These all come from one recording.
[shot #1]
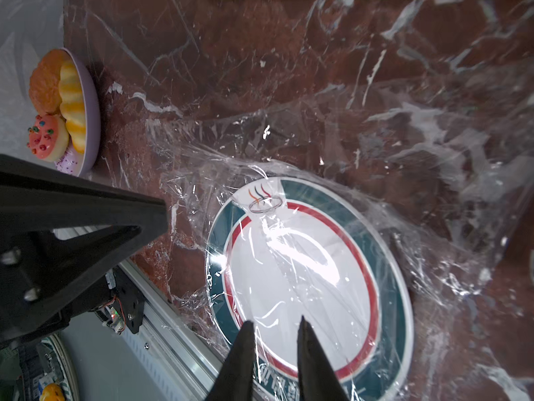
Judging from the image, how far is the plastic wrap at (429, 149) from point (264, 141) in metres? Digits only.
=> 0.122
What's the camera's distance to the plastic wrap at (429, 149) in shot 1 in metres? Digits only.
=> 0.131
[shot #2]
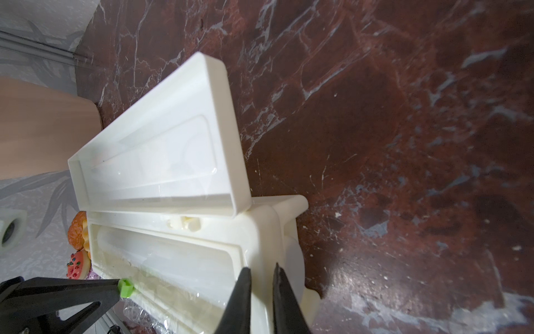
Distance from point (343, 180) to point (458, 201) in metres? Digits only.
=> 0.060
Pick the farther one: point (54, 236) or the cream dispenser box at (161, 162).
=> point (54, 236)
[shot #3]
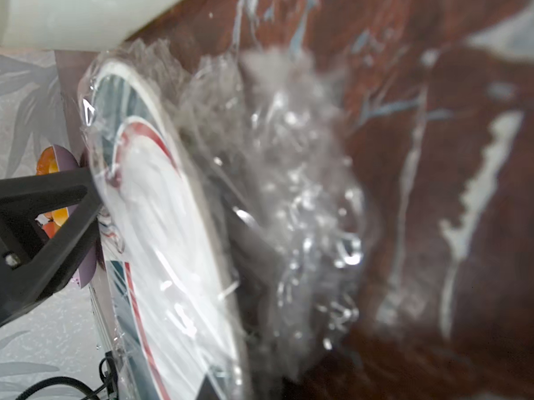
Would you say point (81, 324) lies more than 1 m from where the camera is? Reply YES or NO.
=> NO
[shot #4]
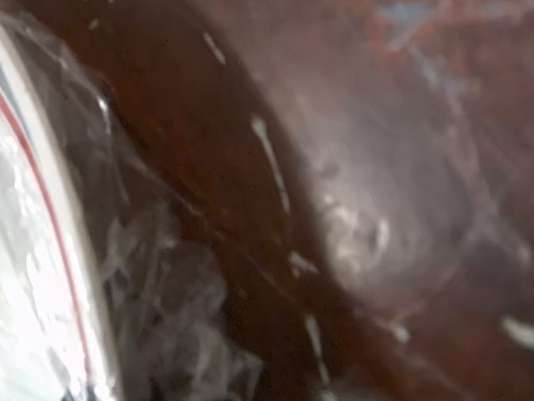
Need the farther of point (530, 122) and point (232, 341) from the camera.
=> point (232, 341)
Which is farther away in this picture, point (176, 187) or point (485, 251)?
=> point (176, 187)
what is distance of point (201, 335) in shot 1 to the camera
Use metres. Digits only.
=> 0.282
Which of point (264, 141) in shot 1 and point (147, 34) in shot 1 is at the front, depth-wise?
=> point (264, 141) in shot 1
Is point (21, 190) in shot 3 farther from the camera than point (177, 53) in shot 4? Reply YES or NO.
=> YES
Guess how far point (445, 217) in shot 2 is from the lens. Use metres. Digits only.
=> 0.107
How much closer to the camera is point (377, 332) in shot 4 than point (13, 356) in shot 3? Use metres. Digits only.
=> 0.460
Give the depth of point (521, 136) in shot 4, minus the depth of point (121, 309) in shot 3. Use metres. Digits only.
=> -0.107
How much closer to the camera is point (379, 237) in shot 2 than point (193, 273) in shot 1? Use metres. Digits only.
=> 0.151
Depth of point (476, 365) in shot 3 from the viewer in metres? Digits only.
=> 0.048
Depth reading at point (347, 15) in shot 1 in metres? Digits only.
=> 0.150
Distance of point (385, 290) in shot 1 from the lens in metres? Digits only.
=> 0.143
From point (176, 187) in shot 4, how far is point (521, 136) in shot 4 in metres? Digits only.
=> 0.054
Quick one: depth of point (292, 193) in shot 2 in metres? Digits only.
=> 0.164
